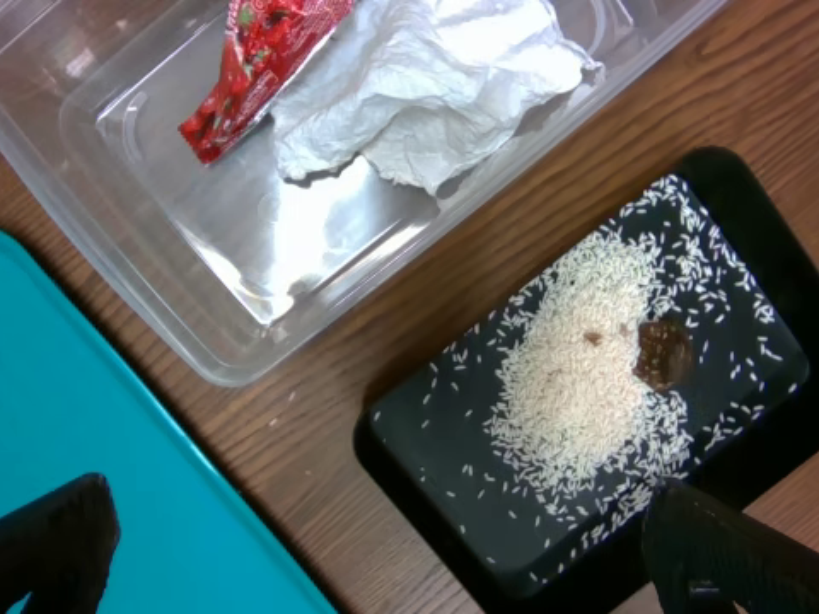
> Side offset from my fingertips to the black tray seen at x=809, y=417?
27.1cm right
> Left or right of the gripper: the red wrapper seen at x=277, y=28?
Left
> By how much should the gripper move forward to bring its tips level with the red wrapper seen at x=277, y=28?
About 24.7cm
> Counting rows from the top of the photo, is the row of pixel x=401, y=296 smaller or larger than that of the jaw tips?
Smaller
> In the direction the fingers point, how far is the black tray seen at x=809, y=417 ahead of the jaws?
About 21.5cm
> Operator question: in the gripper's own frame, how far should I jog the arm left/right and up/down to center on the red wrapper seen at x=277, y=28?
5.4cm left / 8.3cm up
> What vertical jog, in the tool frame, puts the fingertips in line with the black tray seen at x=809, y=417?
13.7cm down
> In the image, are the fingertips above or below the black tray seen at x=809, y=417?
Below
